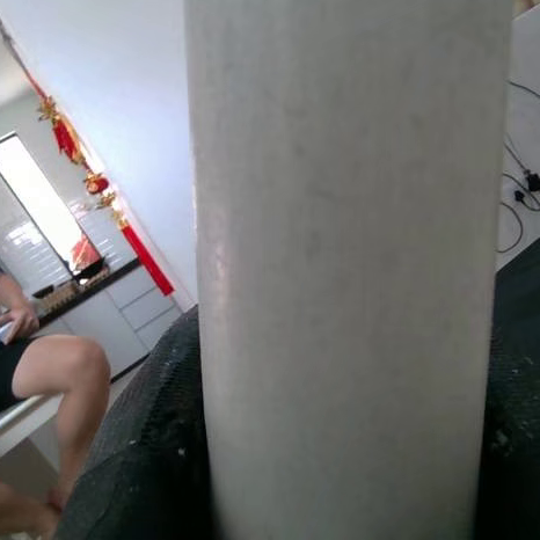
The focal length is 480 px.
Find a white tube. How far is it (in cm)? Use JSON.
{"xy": [348, 100], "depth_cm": 5.2}
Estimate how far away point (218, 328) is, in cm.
5.8
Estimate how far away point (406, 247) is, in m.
0.053
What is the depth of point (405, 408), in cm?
5.4
